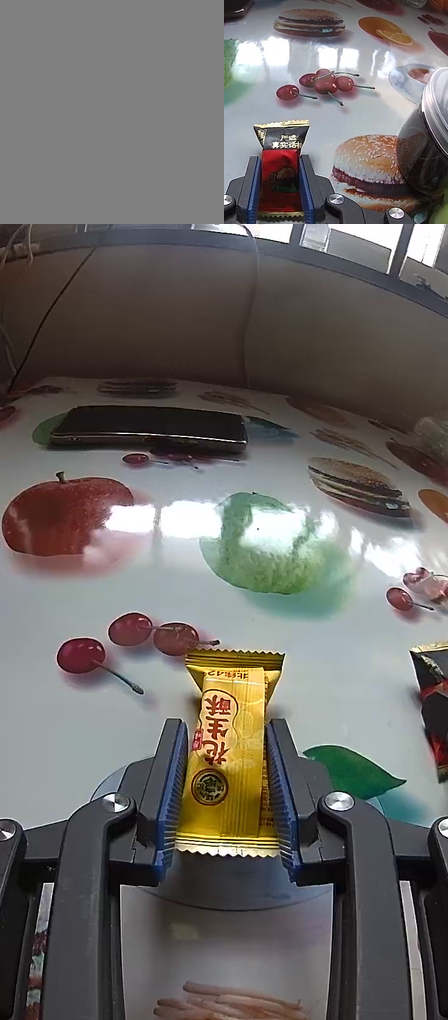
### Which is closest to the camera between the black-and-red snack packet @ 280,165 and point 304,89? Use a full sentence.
Comparing the black-and-red snack packet @ 280,165 with point 304,89, the nearer to the camera is the black-and-red snack packet @ 280,165.

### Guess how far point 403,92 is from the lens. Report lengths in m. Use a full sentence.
Along the camera's viewing axis, point 403,92 is 0.185 metres out.

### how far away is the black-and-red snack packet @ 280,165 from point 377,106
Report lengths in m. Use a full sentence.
Between point 377,106 and the black-and-red snack packet @ 280,165, the distance is 0.098 metres.

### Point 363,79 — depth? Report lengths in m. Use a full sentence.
Point 363,79 sits 0.187 metres from the camera.

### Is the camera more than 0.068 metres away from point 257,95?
yes

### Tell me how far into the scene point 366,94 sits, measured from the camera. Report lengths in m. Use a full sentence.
Looking through the camera, point 366,94 is about 0.176 metres away.

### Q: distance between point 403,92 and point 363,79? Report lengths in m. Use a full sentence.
Measured in 3D, the distance from point 403,92 to point 363,79 is 0.042 metres.

